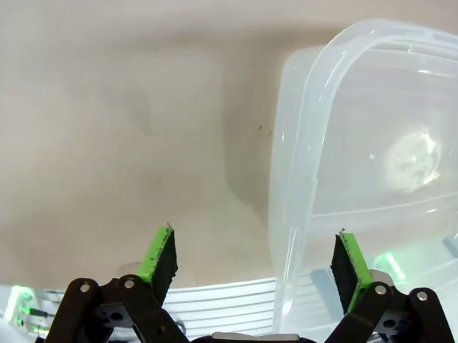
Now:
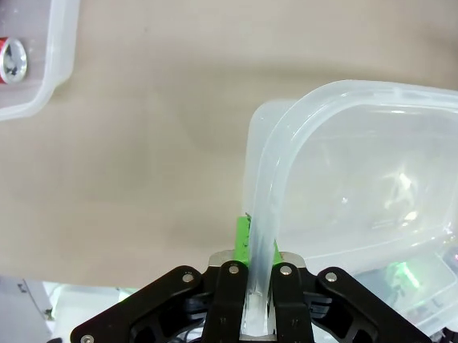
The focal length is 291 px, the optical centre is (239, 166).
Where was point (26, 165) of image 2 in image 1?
out of view
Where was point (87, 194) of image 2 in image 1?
out of view
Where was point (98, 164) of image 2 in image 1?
out of view
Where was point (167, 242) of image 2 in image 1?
out of view
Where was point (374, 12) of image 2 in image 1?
out of view
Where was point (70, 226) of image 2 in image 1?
out of view
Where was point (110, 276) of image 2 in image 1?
out of view
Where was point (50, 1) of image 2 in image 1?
out of view
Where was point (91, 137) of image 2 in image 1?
out of view
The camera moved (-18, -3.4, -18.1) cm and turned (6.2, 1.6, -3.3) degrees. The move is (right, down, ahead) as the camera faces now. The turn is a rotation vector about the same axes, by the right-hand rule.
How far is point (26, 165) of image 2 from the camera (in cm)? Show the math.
Same point in image 1: out of view, so can't triangulate
Depth: about 28.9 cm
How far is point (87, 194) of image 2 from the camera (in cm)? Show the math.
Same point in image 1: out of view, so can't triangulate
Depth: about 31.7 cm
